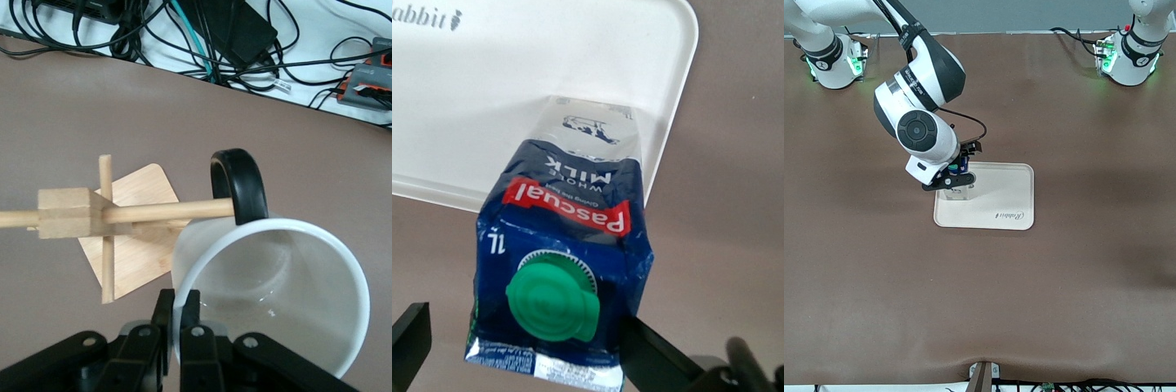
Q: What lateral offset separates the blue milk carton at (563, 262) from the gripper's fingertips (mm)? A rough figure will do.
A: 15 right
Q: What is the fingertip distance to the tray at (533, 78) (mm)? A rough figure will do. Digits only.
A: 198
